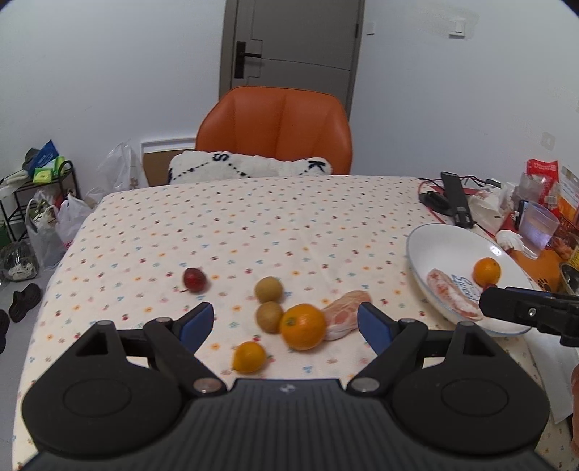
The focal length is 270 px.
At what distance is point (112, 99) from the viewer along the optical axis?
1179 mm

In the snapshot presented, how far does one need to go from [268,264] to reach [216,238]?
0.269ft

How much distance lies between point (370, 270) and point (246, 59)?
152.2cm

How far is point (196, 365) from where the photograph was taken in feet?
0.220

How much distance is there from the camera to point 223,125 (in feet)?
2.469

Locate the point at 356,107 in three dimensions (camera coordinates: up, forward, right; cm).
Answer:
(90.1, 160.3, 46.3)

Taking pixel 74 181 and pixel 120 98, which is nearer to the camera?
pixel 120 98

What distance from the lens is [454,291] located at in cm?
25.1

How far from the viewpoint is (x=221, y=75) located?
131.9cm

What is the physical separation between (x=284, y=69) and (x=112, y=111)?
1.079 meters

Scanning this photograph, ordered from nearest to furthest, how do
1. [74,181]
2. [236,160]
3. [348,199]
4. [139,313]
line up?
[139,313] < [348,199] < [236,160] < [74,181]

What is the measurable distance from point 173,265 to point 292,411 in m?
0.271

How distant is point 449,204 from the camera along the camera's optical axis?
436 millimetres

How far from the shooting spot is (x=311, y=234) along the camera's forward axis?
36.6 cm

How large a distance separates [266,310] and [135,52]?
5.437 feet

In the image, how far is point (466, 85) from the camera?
79.0 centimetres

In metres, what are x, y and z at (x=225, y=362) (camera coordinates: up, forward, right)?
(-0.098, 0.201, -0.050)

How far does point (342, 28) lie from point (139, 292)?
1855 millimetres

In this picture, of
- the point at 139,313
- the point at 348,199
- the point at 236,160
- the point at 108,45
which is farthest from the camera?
the point at 108,45

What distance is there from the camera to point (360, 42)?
4.506 feet

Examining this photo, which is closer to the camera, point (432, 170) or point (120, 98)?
point (432, 170)

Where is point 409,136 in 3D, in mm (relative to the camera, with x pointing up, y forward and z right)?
(543, 1202, 626)

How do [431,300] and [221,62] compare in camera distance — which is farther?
[221,62]
